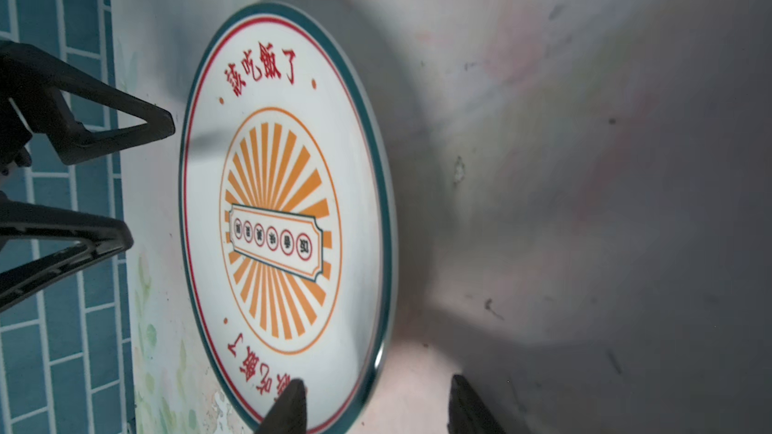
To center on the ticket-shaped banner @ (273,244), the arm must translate left.
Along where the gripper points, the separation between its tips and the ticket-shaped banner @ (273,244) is seven centimetres.
